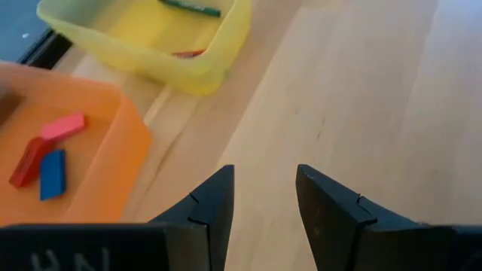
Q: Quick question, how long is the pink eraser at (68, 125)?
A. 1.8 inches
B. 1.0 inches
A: A
